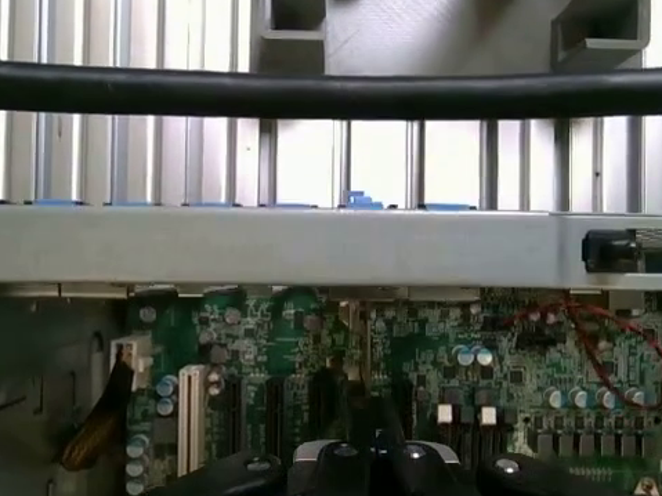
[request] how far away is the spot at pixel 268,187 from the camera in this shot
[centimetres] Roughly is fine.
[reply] 29
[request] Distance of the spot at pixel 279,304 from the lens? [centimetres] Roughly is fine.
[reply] 27
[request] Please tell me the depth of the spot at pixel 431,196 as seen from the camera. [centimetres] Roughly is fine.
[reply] 29
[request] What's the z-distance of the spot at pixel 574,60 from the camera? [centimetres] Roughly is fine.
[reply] 27
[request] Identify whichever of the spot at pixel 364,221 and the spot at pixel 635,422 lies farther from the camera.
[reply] spot at pixel 635,422
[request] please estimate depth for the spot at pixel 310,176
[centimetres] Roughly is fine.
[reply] 29
